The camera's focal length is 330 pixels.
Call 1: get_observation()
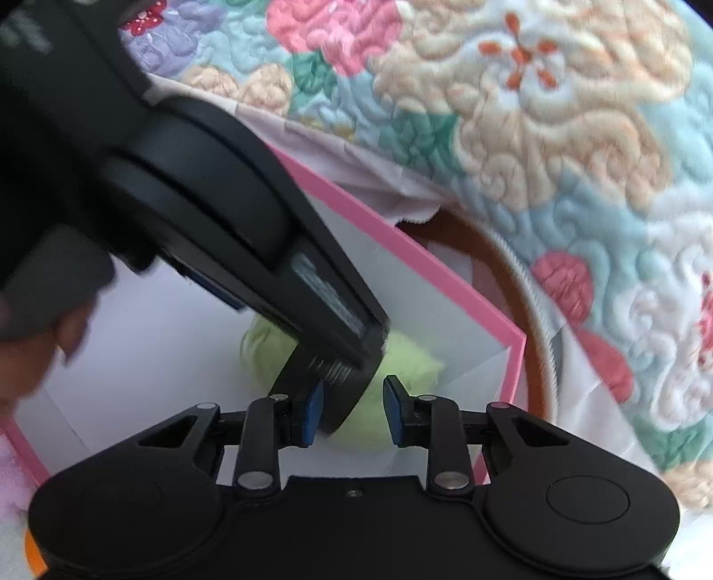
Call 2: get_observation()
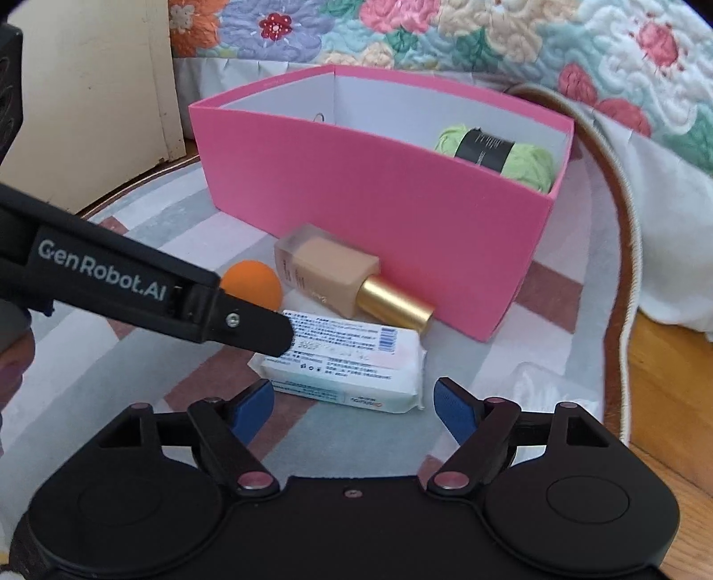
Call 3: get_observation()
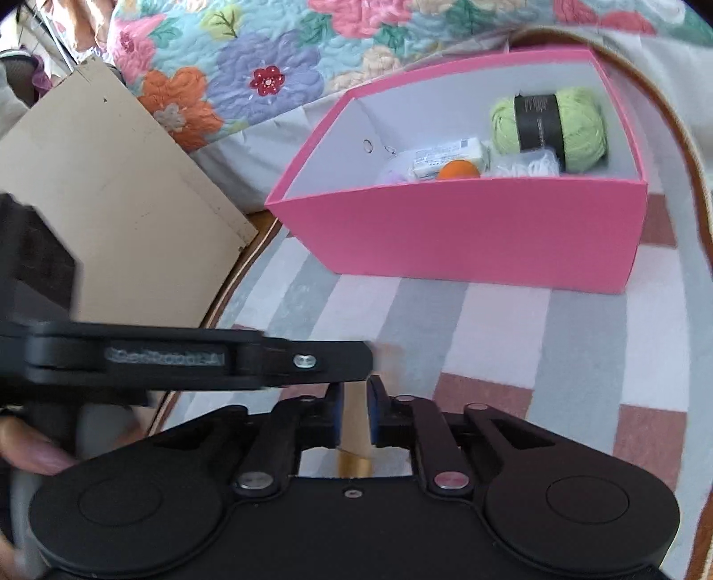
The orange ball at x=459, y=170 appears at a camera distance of 281 mm.
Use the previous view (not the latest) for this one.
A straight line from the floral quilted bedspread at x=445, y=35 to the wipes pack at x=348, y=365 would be 356 mm long.
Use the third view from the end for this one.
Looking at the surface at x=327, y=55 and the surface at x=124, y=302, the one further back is the surface at x=124, y=302.
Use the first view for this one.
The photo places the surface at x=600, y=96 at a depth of 85 mm.
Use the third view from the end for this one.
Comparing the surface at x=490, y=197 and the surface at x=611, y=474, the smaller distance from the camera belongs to the surface at x=611, y=474.
